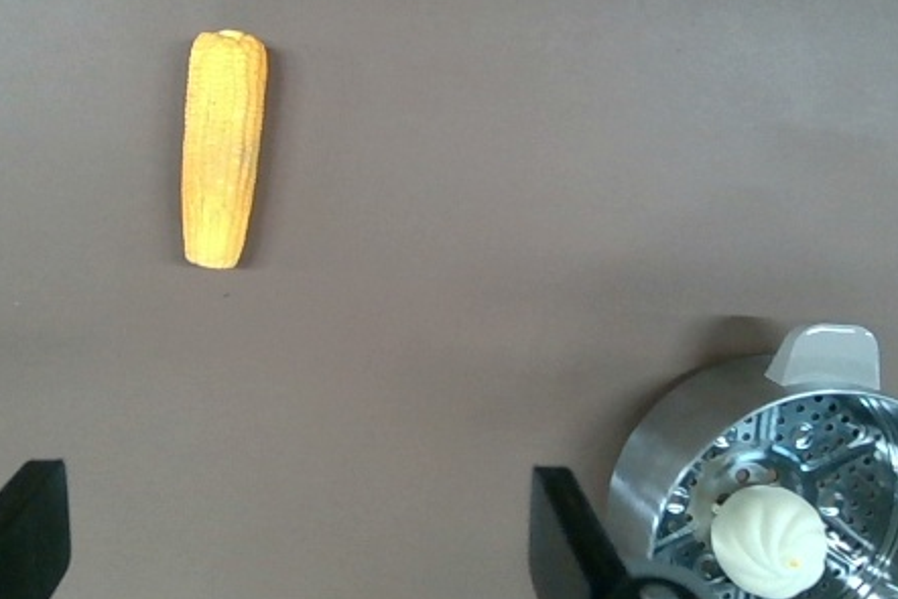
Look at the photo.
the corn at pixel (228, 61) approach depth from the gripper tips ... 34.4 cm
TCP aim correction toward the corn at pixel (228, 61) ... 6.7 cm to the left; 10.6 cm up
